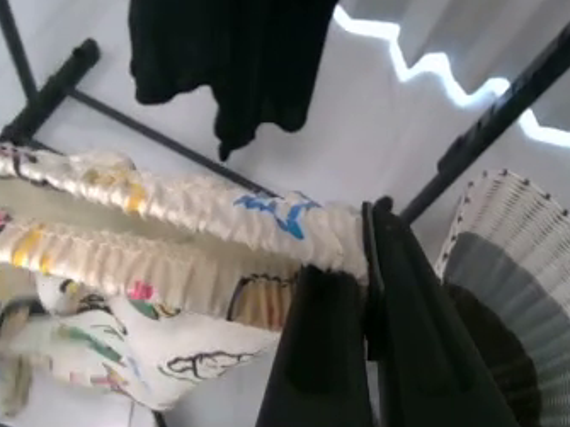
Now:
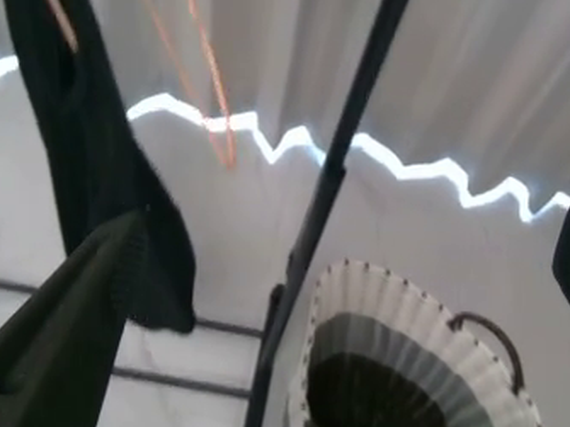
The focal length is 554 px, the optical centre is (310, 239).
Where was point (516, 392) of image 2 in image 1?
out of view
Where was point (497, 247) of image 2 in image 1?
out of view
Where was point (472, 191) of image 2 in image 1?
out of view
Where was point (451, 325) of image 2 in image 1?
out of view
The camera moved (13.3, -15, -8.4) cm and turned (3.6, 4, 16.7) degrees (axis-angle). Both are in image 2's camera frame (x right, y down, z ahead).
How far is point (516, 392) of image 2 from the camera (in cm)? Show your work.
In image 1: out of view, so can't triangulate
Estimated depth ≈ 81.5 cm
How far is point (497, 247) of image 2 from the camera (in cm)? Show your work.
In image 1: out of view, so can't triangulate
Estimated depth ≈ 148.5 cm
